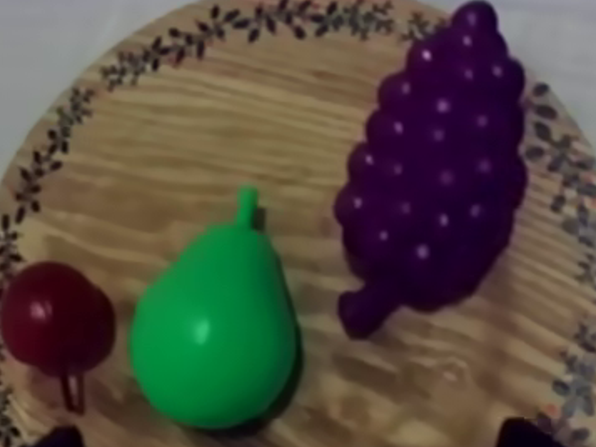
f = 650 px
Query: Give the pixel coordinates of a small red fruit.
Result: (x=55, y=317)
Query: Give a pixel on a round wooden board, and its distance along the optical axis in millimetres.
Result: (x=142, y=140), 327 mm
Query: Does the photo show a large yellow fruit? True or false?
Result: false
